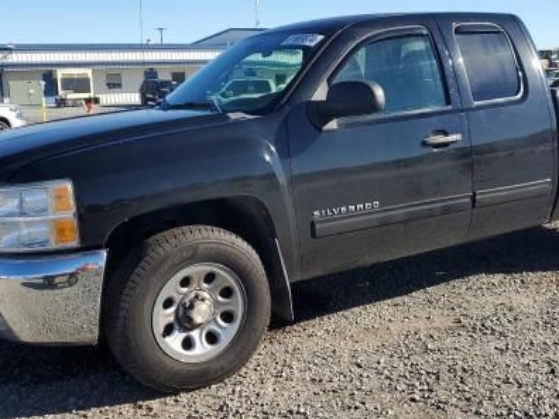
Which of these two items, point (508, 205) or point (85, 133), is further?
point (508, 205)

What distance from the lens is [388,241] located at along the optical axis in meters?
4.23

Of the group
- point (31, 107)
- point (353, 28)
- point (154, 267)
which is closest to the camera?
point (154, 267)

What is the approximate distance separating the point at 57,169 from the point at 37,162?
0.33ft

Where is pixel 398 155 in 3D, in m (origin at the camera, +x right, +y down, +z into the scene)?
(0.69, -0.31, 4.13)

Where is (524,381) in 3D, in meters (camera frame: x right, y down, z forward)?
(1.22, 0.86, 3.51)

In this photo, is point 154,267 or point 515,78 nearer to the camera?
point 154,267

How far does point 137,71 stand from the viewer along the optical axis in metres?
61.2

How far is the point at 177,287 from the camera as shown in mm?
3627

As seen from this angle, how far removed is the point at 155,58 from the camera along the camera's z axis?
61.3 metres

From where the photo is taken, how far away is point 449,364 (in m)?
3.77

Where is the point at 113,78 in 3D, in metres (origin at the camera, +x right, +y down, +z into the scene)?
(-13.65, -10.89, 60.89)

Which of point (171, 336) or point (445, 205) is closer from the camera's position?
point (171, 336)

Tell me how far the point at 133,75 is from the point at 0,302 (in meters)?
60.0

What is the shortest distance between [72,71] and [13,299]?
57.6 meters

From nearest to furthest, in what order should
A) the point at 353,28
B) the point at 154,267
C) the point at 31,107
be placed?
the point at 154,267
the point at 353,28
the point at 31,107

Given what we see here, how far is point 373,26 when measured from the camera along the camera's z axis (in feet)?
14.1

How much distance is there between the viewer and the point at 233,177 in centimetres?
369

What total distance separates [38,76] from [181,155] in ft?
189

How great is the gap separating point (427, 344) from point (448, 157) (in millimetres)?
1128

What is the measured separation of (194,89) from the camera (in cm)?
478

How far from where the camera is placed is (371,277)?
5.41 m

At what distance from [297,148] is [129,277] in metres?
1.10
